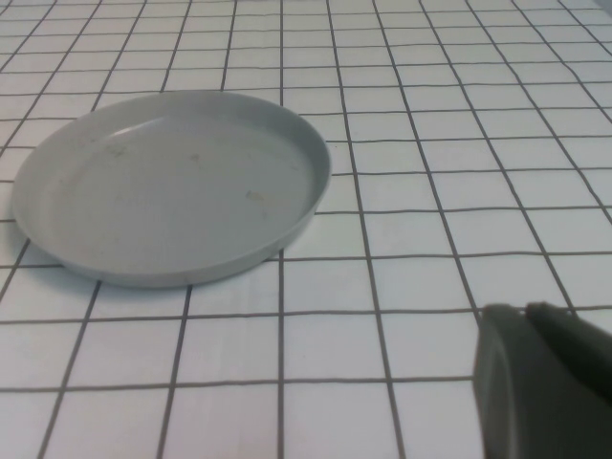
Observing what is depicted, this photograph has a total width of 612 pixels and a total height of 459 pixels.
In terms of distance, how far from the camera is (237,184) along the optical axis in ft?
1.248

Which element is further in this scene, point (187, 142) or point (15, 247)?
point (187, 142)

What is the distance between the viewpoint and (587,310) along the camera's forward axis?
30.1cm

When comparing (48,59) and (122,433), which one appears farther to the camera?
(48,59)

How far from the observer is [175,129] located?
0.430 metres

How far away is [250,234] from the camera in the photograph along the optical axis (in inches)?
13.46

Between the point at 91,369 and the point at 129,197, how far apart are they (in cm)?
13.0

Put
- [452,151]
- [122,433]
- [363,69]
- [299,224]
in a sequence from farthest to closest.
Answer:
[363,69], [452,151], [299,224], [122,433]

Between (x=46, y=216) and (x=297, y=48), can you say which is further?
(x=297, y=48)

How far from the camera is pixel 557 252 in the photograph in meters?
0.332

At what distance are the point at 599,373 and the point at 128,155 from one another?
0.368 metres

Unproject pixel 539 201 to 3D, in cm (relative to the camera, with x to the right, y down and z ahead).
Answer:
(14.9, -2.6, 36.9)

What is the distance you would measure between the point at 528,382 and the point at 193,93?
392 millimetres

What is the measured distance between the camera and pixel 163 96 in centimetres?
43.2

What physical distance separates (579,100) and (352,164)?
0.203m

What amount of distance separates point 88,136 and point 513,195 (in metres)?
0.290

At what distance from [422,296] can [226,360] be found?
108mm

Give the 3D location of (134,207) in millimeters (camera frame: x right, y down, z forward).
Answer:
(-106, -21, 363)

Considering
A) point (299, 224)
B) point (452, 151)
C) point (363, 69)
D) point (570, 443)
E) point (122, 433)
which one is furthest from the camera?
point (363, 69)

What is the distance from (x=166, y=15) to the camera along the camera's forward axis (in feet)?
2.000

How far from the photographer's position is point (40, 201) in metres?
0.361

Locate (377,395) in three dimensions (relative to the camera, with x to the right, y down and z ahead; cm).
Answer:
(3.3, 6.9, 26.3)

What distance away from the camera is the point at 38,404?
0.262m
